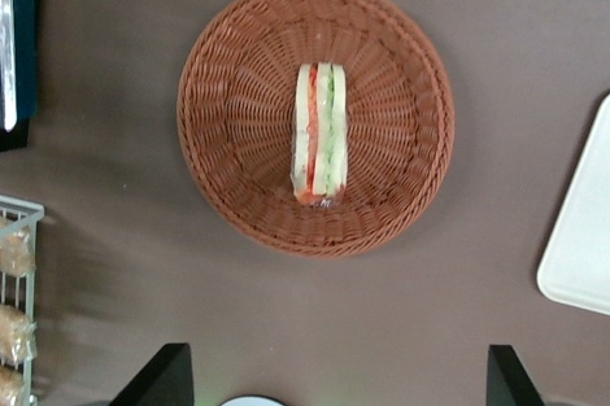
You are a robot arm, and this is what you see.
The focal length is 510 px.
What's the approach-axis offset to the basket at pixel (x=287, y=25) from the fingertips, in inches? 16.1 inches.
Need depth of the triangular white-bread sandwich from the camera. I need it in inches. 19.1 inches.
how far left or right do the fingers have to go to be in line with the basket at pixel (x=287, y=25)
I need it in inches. 3.4 inches left.
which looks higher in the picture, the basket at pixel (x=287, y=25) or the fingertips The basket at pixel (x=287, y=25).
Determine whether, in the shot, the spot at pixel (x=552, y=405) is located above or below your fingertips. Below.
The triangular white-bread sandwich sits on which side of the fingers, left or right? Left.
